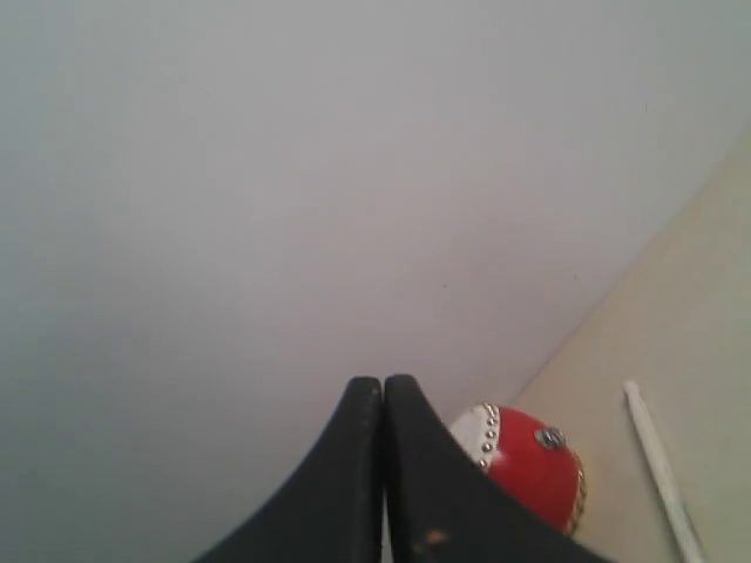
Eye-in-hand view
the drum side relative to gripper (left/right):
right
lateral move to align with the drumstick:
right by 205mm
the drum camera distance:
495mm
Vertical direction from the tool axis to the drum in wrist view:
down
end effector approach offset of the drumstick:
233mm
